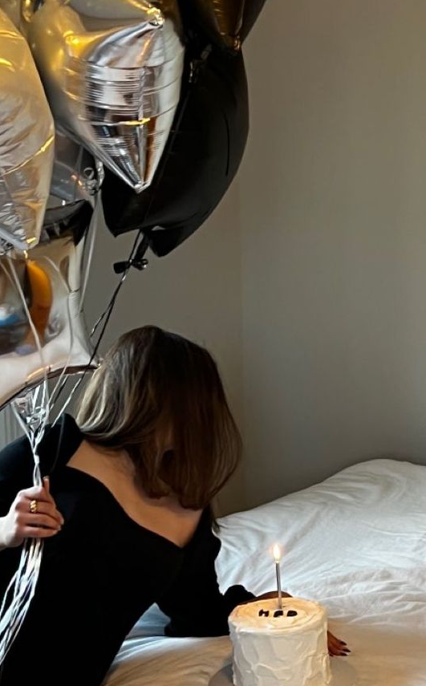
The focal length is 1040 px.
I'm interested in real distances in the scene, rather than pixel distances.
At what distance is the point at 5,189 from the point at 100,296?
157cm

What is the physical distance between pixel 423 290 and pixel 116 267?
51.6 inches

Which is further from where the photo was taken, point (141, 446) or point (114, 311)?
point (114, 311)

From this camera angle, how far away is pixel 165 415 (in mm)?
1425

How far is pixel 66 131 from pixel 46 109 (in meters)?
0.10

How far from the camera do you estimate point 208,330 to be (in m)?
2.86

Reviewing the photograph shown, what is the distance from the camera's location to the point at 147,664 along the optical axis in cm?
142

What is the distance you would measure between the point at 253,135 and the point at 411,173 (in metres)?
0.55

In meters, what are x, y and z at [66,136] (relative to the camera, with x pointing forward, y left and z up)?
(1.09, 0.15, 0.22)

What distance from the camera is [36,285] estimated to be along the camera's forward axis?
1.13m

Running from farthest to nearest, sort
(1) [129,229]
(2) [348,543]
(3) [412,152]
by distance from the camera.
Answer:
(3) [412,152] > (2) [348,543] > (1) [129,229]

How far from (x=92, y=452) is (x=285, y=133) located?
151 cm

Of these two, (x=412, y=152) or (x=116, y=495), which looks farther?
(x=412, y=152)

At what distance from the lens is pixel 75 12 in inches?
38.4

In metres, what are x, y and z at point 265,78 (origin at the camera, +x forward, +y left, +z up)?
(2.77, -0.14, 0.71)

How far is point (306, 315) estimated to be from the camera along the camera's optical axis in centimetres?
274

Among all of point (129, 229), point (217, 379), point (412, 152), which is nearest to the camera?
point (129, 229)

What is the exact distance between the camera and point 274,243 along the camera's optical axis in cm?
280

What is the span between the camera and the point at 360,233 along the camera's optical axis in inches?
101

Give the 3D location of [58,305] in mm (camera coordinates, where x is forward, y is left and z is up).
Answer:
(1151, 172, 42)

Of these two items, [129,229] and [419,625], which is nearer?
[129,229]

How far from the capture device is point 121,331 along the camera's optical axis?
104 inches

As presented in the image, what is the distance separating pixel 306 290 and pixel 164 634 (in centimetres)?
133
